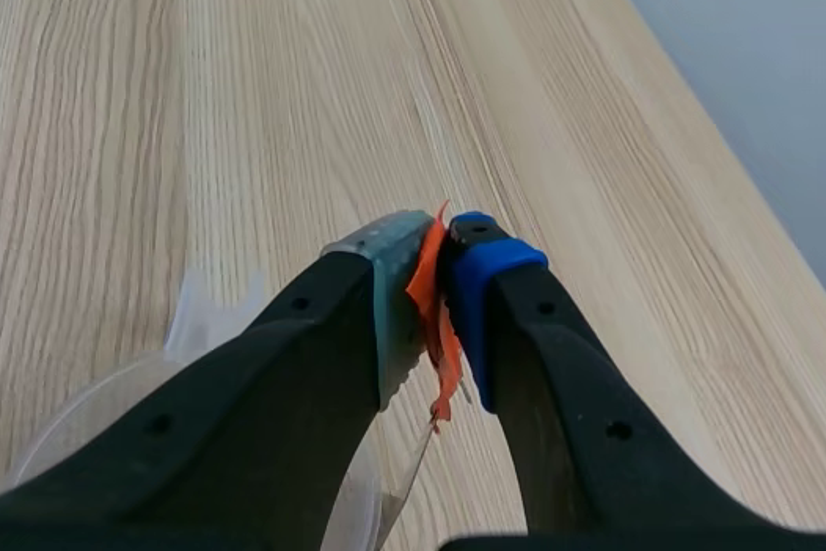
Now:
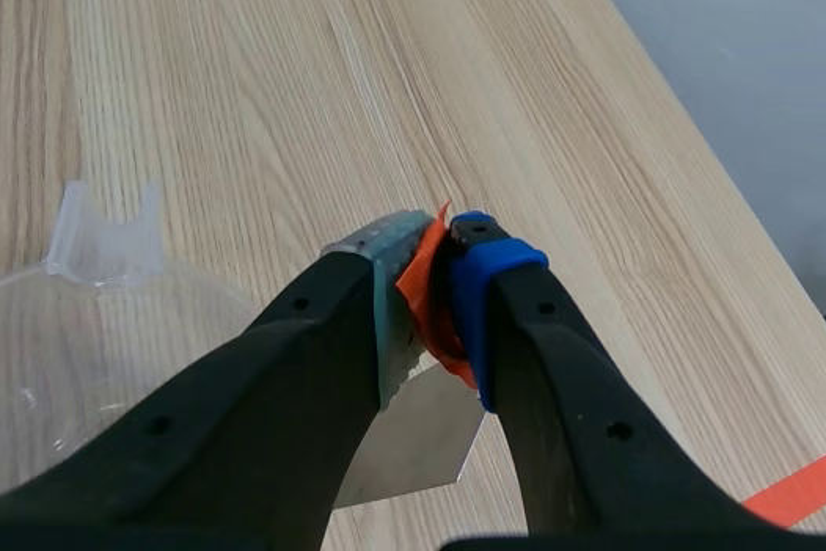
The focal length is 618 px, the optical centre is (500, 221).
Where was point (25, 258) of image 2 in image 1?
[133, 329]
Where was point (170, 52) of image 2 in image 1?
[270, 132]
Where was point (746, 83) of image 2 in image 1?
[820, 158]
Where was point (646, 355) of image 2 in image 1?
[720, 452]
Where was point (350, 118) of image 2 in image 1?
[432, 198]
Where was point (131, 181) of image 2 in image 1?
[229, 256]
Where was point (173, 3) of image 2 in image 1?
[275, 86]
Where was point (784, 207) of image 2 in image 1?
out of view
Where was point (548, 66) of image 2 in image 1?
[623, 148]
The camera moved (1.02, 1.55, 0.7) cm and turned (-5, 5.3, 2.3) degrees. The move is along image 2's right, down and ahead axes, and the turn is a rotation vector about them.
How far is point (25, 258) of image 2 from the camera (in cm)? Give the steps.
Same point in image 1: (133, 329)
Lens distortion: too large to triangulate
Depth by eye ≈ 24.5 cm
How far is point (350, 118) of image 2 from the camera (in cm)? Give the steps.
Same point in image 1: (432, 198)
Lens distortion: small
Corrected for the turn = (432, 198) rotated by (5, -5.3, -2.3) degrees = (371, 147)
Shift in y = 147 − 118 = 29 px
Pixels from centre = 147 − 221 = -74 px
Depth = (focal length × move down − pixels from centre × move ahead) / shift = (618 × 1.55 − (-74) × 0.7) / 29 = (957.9 − (-51.8)) / 29 = 1009.7 / 29 = 34.8 cm
